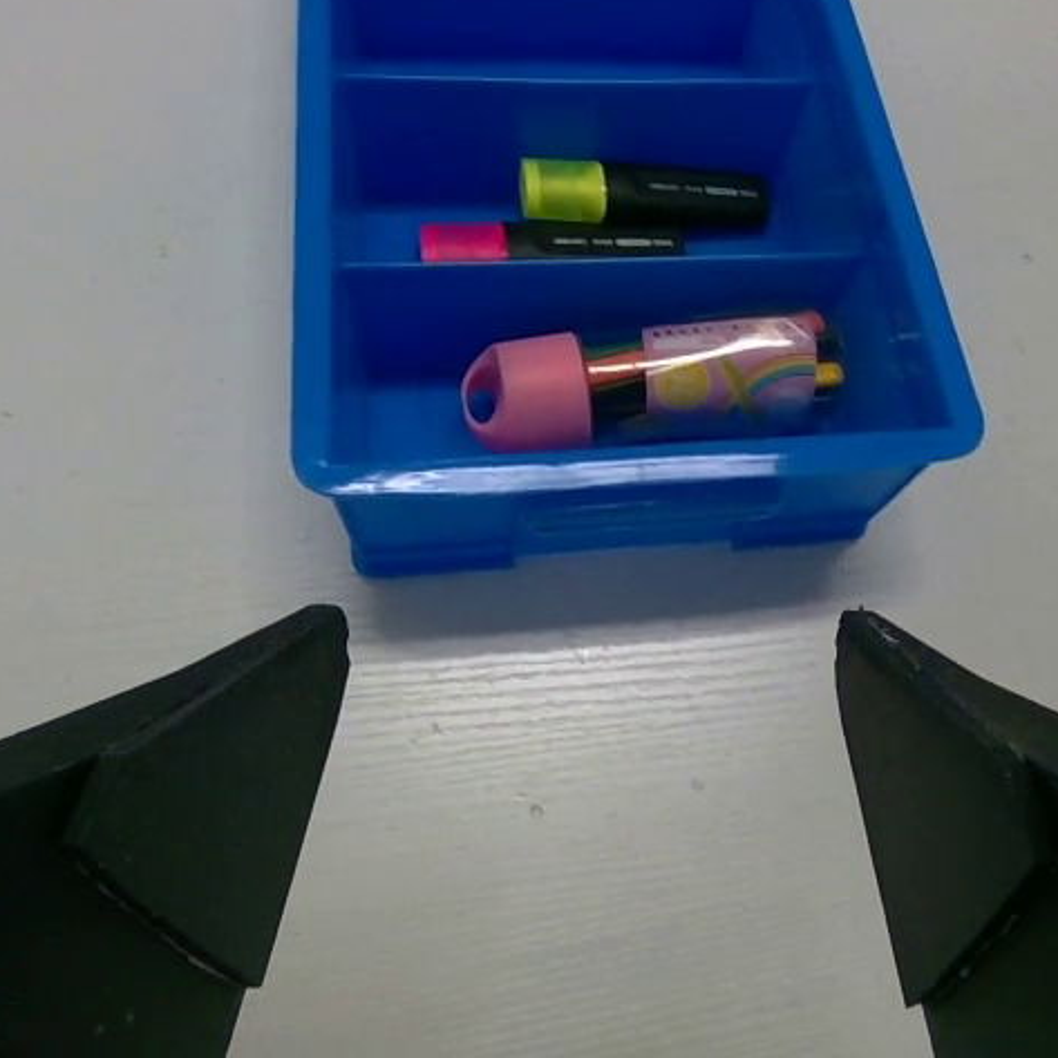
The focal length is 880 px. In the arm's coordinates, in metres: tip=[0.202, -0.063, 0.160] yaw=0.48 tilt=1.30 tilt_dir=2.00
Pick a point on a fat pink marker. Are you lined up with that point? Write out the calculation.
Fat pink marker: at (647, 381)
Spot straight below the gripper: (530, 766)
Gap right in the picture ~ 0.032 m
Gap up in the picture ~ 0.121 m
Picture right, in the arm's axes = (cos(yaw), sin(yaw)) = (cos(0.48), sin(0.48)) = (0.887, 0.462)
Picture up, in the arm's axes = (-sin(yaw), cos(yaw)) = (-0.462, 0.887)
Move = gap right * picture right + gap up * picture up = 0.032 * (0.887, 0.462) + 0.121 * (-0.462, 0.887) = (-0.028, 0.122) m
Goal = tip + move = (0.202, -0.063) + (-0.028, 0.122) = (0.174, 0.059) m
Distance to move = sqrt((-0.028)**2 + 0.122**2) = 0.125 m
Lined up (within 0.02 m)? 0.125 >= 0.02, so no
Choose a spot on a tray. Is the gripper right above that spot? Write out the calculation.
Tray: at (613, 499)
Spot straight below the gripper: (530, 766)
Gap right in the picture ~ 0.018 m
Gap up in the picture ~ 0.067 m
Picture right, in the arm's axes = (cos(yaw), sin(yaw)) = (cos(0.48), sin(0.48)) = (0.887, 0.462)
Picture up, in the arm's axes = (-sin(yaw), cos(yaw)) = (-0.462, 0.887)
Move = gap right * picture right + gap up * picture up = 0.018 * (0.887, 0.462) + 0.067 * (-0.462, 0.887) = (-0.015, 0.068) m
Goal = tip + move = (0.202, -0.063) + (-0.015, 0.068) = (0.187, 0.005) m
Distance to move = sqrt((-0.015)**2 + 0.068**2) = 0.070 m
Lined up (within 0.02 m)? 0.070 >= 0.02, so no
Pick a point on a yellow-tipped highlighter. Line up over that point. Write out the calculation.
Yellow-tipped highlighter: at (636, 197)
Spot straight below the gripper: (530, 766)
Gap right in the picture ~ 0.031 m
Gap up in the picture ~ 0.220 m
Picture right, in the arm's axes = (cos(yaw), sin(yaw)) = (cos(0.48), sin(0.48)) = (0.887, 0.462)
Picture up, in the arm's axes = (-sin(yaw), cos(yaw)) = (-0.462, 0.887)
Move = gap right * picture right + gap up * picture up = 0.031 * (0.887, 0.462) + 0.220 * (-0.462, 0.887) = (-0.074, 0.209) m
Goal = tip + move = (0.202, -0.063) + (-0.074, 0.209) = (0.128, 0.146) m
Distance to move = sqrt((-0.074)**2 + 0.209**2) = 0.222 m
Lined up before the move (within 0.02 m)? 0.222 >= 0.02, so no
